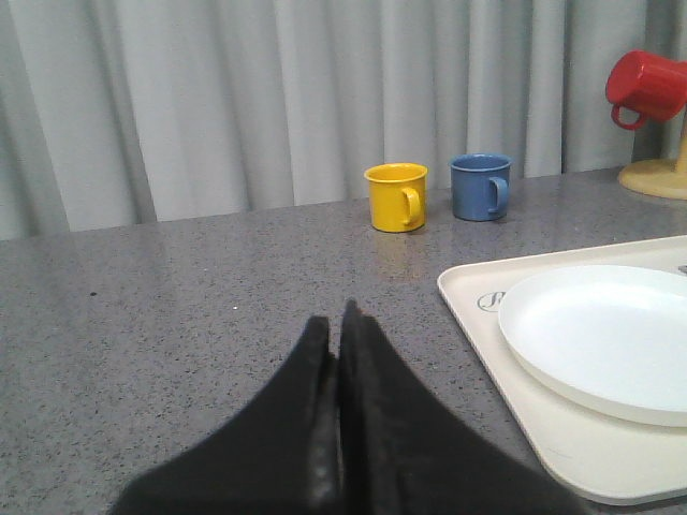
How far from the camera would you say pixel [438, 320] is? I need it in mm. The depth is 449 millimetres.
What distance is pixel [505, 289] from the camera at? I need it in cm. It's 48.6 centimetres away.
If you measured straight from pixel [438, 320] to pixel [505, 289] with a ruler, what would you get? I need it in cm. Around 8.0 centimetres.
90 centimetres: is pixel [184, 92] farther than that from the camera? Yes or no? no
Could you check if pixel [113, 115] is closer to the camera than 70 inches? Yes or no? yes
